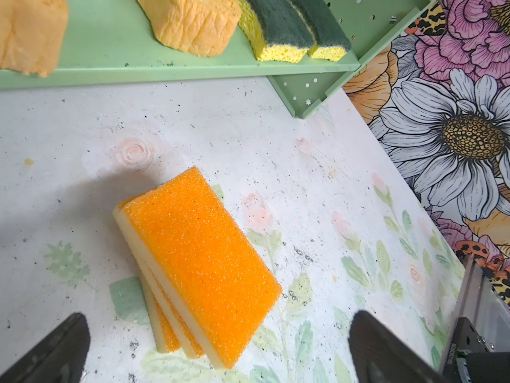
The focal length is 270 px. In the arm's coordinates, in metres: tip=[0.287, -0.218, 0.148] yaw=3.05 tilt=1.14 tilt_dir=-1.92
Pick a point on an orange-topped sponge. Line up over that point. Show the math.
Orange-topped sponge: pixel (187, 238)
Going straight down, the gripper lands at: (124, 356)
Error right in the picture ≈ 0.016 m
Error up in the picture ≈ 0.062 m
Picture right, in the arm's axes = (cos(yaw), sin(yaw)) = (cos(3.05), sin(3.05)) = (-0.996, 0.091)
Picture up, in the arm's axes = (-sin(yaw), cos(yaw)) = (-0.091, -0.996)
Move = error right · picture right + error up · picture up = 0.016 · (-0.996, 0.091) + 0.062 · (-0.091, -0.996) = (-0.022, -0.060) m
Target = tip + move = (0.287, -0.218) + (-0.022, -0.060) = (0.265, -0.278) m
Distance to move = √((-0.022)² + (-0.060)²) = 0.064 m
Lined up before the move (within 0.02 m)? 0.064 ≥ 0.02, so no
